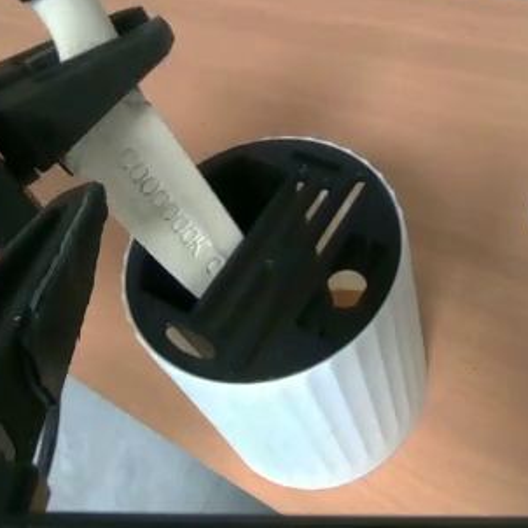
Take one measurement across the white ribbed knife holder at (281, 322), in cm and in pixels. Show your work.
True size ≈ 14.2 cm
Edge pixels: (193, 401), (402, 215)
Size in pixels = √((402 - 193)² + (401 - 215)²) = 280 px
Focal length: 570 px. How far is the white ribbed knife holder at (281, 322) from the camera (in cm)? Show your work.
Distance = focal length × true size / size in pixels = 570 × 14.2 / 280 = 28.9 cm
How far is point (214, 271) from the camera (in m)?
0.31
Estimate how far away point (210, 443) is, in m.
0.45
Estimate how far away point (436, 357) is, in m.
0.45
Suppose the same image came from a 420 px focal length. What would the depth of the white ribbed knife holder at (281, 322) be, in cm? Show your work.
Distance = focal length × true size / size in pixels = 420 × 14.2 / 280 = 21.3 cm
